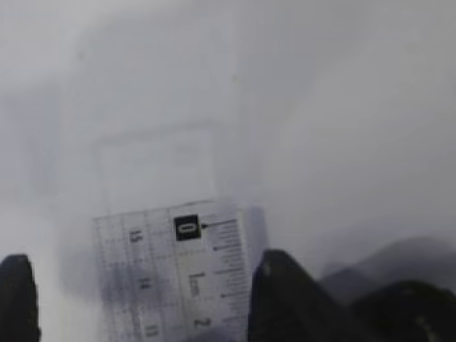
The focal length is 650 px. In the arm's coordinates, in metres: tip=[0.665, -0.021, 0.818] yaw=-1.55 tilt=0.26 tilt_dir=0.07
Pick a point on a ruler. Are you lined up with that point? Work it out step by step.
Ruler: at (175, 265)
Going straight down, the gripper lands at: (139, 228)
Error right in the image: about 0.008 m
Error up in the image: about -0.008 m
Image right, in the arm's axes = (cos(yaw), sin(yaw)) = (cos(-1.55), sin(-1.55)) = (0.021, -1.000)
Image up, in the arm's axes = (-sin(yaw), cos(yaw)) = (1.000, 0.021)
Move = error right * image right + error up * image up = 0.008 * (0.021, -1.000) + (-0.008) * (1.000, 0.021) = (-0.008, -0.008) m
Target = tip + move = (0.665, -0.021) + (-0.008, -0.008) = (0.657, -0.029) m
Length of the move = sqrt((-0.008)^2 + (-0.008)^2) = 0.011 m
Lined up (within 0.02 m)? 0.011 < 0.02, so yes
